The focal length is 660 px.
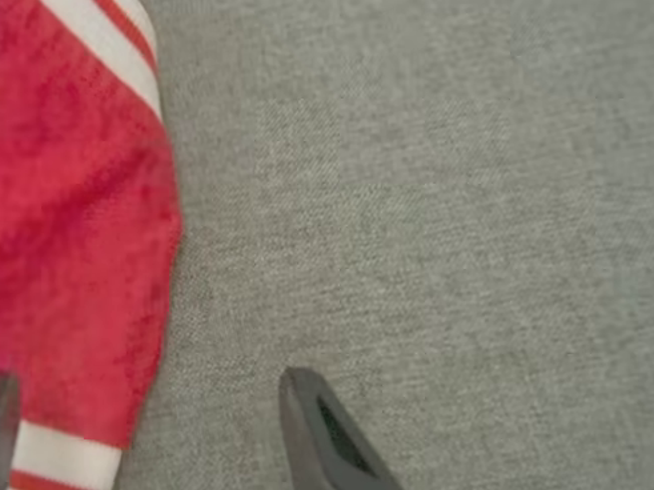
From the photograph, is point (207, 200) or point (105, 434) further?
point (207, 200)

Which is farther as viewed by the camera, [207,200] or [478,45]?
[478,45]

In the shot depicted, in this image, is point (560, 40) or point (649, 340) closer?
point (649, 340)

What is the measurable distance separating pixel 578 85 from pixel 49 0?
115 millimetres

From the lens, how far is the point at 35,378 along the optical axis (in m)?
0.114

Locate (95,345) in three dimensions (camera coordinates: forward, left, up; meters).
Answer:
(0.121, 0.045, -0.019)

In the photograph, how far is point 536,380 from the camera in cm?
13.2

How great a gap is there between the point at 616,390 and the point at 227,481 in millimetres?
74

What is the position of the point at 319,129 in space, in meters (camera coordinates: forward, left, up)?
(0.158, 0.002, 0.026)

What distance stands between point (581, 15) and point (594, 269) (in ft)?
0.223

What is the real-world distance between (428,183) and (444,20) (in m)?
0.048

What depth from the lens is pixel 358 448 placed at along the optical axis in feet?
0.301

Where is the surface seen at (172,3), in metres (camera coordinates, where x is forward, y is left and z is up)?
(0.180, 0.041, 0.063)

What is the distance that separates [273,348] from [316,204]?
0.034 m

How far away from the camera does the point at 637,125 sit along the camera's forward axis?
163 millimetres

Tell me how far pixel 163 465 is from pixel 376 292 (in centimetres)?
5.5

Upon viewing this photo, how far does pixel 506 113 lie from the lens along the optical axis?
16.3 centimetres

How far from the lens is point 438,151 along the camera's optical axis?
157 mm

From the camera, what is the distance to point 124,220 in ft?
0.432

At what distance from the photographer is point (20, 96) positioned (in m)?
0.125

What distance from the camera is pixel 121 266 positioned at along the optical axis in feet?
0.421

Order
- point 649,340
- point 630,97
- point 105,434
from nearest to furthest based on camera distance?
point 105,434
point 649,340
point 630,97

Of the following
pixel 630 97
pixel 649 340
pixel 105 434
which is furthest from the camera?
pixel 630 97
